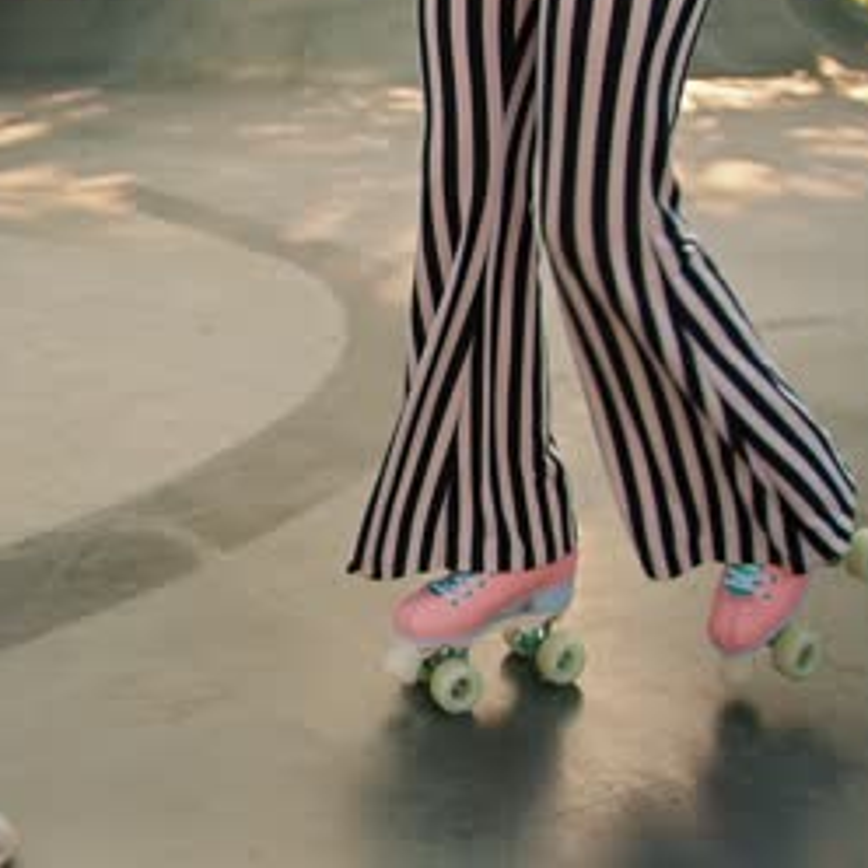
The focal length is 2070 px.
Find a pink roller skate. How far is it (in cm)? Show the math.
Location: (474, 617)
Opposite edges: (386, 659), (572, 600)
Size in pixels = √((572 - 386)² + (659 - 600)²) = 195 px
Actual size ≈ 25.0 cm
Distance = focal length · actual size / size in pixels = 2070 · 25.0 / 195 = 265.4 cm
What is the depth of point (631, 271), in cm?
251.8
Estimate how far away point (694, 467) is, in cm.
256.5
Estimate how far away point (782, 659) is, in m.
2.663
